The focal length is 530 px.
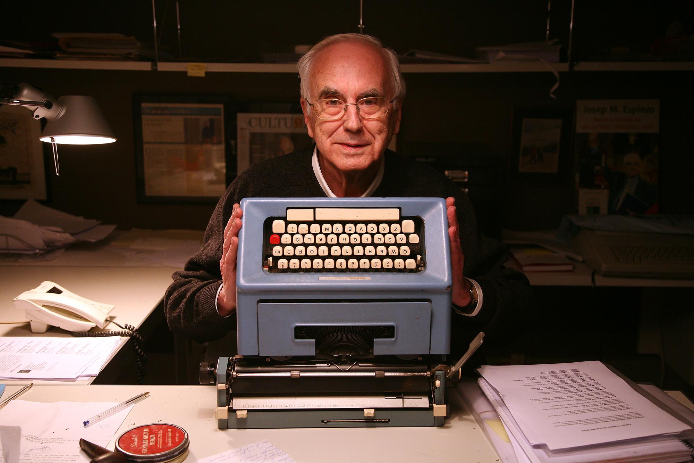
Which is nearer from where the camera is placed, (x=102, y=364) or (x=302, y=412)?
(x=302, y=412)

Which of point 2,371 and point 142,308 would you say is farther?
point 142,308

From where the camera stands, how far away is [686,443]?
0.84m

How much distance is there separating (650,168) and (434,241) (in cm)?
186

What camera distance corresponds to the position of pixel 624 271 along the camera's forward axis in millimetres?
1903

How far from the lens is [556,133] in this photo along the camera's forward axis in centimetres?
237

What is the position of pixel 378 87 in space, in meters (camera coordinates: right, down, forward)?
(0.08, -0.36, 1.31)

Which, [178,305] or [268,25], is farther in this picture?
[268,25]

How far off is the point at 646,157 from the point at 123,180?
2397mm

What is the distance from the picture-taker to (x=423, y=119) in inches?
94.8

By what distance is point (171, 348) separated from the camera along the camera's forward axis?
2.33 m

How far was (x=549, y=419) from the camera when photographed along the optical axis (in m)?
0.89

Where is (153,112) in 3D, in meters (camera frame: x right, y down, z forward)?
(-0.88, -0.54, 2.40)

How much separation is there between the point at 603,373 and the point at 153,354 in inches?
74.3

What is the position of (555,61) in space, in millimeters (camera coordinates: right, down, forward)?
(789, -641, 1993)

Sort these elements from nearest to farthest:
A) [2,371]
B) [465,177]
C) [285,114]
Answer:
[2,371], [465,177], [285,114]

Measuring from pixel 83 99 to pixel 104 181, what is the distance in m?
1.07

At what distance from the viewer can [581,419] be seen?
883 millimetres

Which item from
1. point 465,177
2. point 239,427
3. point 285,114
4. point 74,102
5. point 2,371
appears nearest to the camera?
point 239,427

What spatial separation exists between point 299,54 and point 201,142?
69 cm

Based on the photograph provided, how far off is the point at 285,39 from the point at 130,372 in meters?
1.55

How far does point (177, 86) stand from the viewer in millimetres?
2387

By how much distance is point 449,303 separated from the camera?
0.94 m
